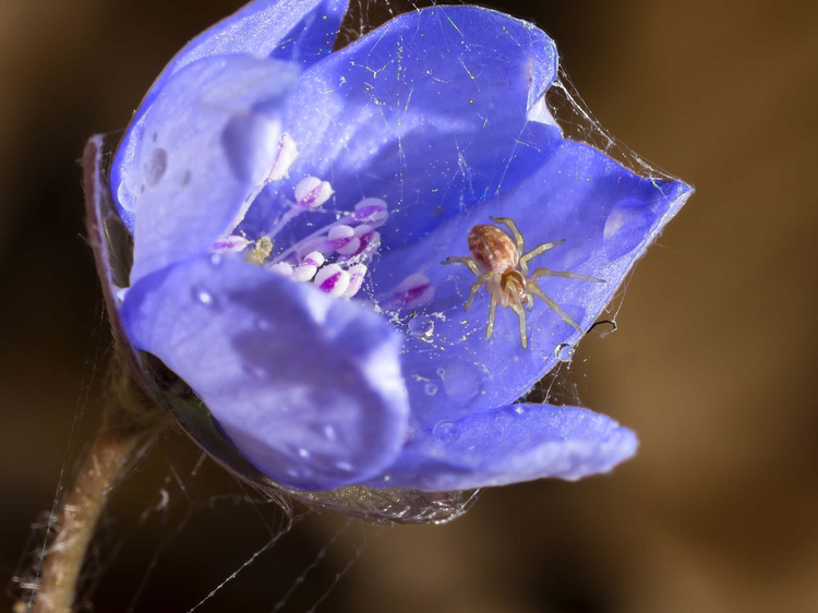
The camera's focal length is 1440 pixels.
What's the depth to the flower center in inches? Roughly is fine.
2 inches.
